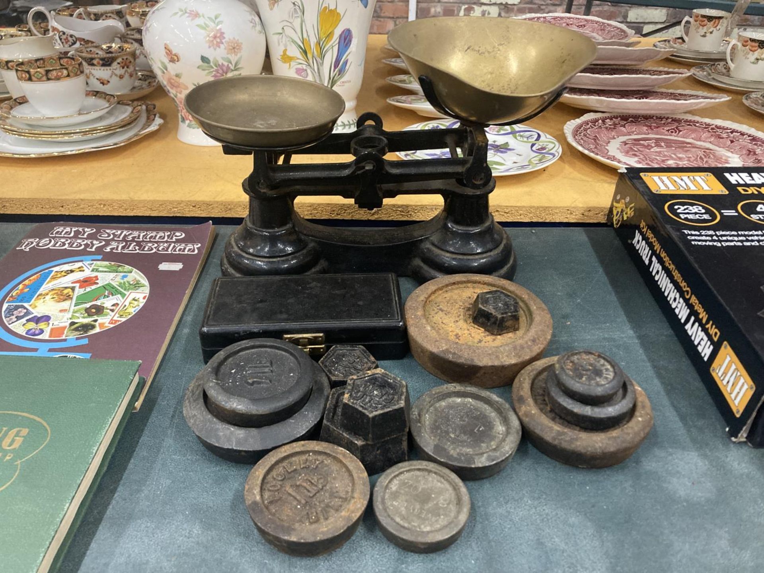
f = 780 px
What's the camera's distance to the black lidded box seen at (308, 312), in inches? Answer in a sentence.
Looking through the camera, the black lidded box seen at (308, 312) is about 25.9in away.
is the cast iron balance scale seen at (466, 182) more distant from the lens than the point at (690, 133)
No.
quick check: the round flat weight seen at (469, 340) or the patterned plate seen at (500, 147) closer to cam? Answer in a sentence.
In the comparison between the round flat weight seen at (469, 340) and the patterned plate seen at (500, 147), the closer to the camera is the round flat weight.
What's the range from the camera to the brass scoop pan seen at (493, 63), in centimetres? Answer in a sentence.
The distance between the lens and the brass scoop pan seen at (493, 63) is 71.3cm.
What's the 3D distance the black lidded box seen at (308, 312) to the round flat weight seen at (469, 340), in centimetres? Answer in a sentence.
The distance from the black lidded box seen at (308, 312) to the round flat weight seen at (469, 340) is 13.6cm.
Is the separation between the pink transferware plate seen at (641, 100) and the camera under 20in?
No.
